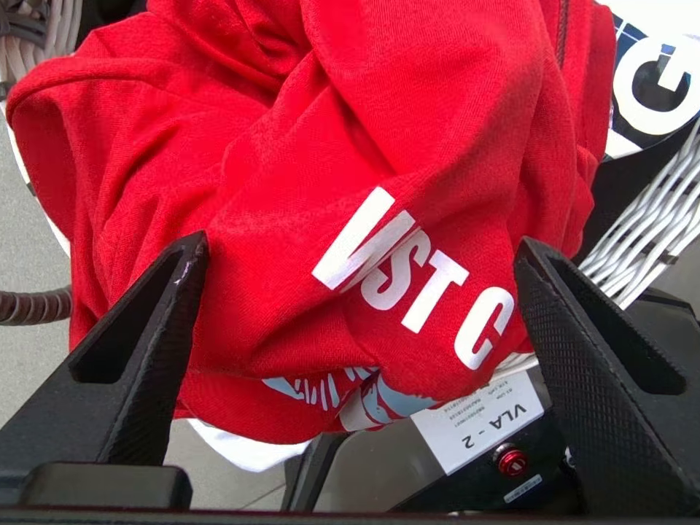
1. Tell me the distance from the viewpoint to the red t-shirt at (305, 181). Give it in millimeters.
124 mm
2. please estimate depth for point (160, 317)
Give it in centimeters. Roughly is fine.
9 cm
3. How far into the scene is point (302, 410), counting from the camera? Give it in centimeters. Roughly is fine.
15 cm
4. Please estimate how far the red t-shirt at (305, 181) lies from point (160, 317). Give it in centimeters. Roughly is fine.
5 cm
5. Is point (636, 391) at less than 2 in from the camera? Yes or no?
no
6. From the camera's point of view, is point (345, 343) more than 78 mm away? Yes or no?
yes
